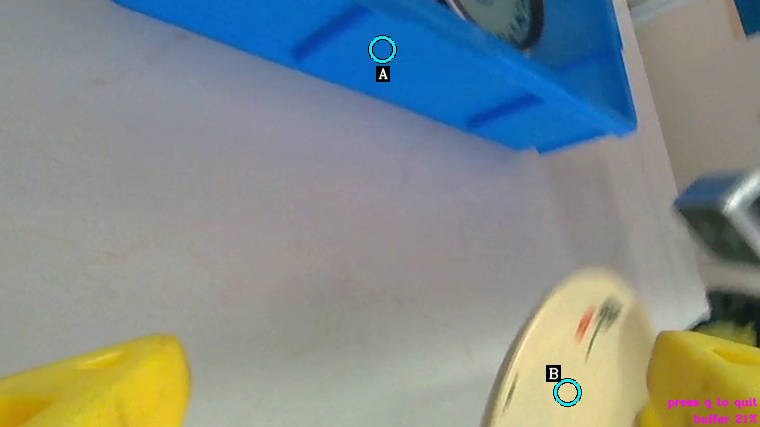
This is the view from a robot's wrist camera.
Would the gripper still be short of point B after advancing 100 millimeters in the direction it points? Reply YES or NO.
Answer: NO
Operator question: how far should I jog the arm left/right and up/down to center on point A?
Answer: Left: 17 millimeters, up: 9 millimeters
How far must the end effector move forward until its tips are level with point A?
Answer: 204 millimeters
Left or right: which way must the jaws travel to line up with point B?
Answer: Right
